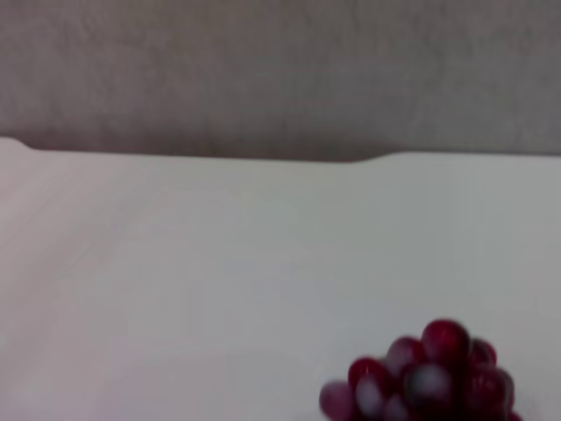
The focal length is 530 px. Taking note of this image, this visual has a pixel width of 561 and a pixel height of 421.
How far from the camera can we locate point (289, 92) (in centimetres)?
46.9

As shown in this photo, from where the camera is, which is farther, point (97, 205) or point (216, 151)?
point (216, 151)

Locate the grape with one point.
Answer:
(421,378)

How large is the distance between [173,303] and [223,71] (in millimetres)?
226

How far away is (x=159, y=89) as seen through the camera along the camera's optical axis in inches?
19.51

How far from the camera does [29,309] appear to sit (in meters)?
0.343

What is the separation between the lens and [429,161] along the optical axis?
1.515 feet

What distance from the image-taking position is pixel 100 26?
473 millimetres

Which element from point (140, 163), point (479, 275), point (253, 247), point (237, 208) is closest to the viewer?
point (479, 275)

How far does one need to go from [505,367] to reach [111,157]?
38.8 cm

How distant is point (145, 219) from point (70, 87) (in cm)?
18.6

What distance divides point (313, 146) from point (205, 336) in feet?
0.786

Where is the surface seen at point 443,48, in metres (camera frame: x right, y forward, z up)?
(0.123, 0.419, 0.128)

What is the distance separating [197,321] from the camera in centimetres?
32.4

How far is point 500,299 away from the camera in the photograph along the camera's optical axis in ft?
1.058

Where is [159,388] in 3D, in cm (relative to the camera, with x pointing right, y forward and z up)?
(-6.8, 28.5, -9.4)

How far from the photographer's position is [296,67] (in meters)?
0.454

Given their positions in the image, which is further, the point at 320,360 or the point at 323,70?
the point at 323,70
